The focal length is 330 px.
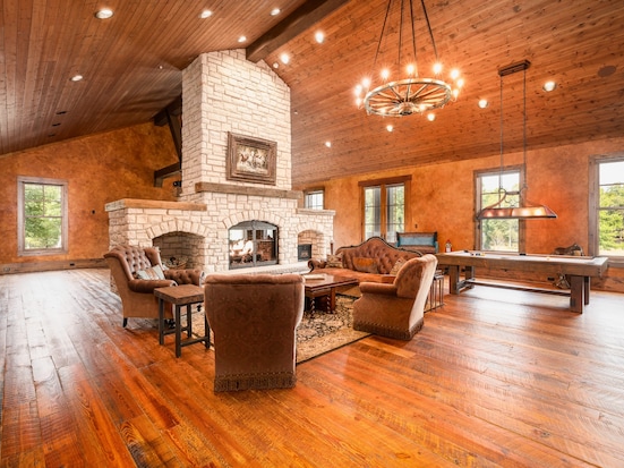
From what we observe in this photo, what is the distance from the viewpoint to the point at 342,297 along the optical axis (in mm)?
5519

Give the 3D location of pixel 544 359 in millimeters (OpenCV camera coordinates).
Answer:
(2088, 1129, 2948)

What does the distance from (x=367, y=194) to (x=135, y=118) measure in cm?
701

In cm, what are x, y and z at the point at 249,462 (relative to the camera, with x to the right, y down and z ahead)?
(-32, 117, 169)

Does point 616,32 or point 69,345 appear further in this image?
point 616,32

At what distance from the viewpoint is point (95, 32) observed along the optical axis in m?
3.74

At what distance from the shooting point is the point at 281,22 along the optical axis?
5559 mm

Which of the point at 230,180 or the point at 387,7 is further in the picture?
the point at 230,180

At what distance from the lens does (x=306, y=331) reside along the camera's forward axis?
3.76 metres

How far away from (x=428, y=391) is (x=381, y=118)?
6183 mm

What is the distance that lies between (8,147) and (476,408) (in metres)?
10.5

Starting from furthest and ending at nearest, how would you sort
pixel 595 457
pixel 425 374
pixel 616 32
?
pixel 616 32 > pixel 425 374 > pixel 595 457

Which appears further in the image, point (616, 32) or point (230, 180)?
point (230, 180)

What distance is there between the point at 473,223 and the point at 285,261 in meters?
4.49

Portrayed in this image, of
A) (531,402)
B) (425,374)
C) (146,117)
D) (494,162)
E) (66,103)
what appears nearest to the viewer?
(531,402)

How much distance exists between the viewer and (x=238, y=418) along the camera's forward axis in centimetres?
208

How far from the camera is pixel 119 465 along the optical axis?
1.67 meters

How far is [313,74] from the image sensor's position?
22.4ft

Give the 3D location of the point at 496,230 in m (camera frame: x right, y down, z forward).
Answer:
(4.24, -0.08, 7.53)

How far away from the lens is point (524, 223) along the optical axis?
707 cm

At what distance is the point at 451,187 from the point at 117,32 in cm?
718

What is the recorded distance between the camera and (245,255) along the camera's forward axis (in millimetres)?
6966

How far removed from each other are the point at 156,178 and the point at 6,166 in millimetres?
3552
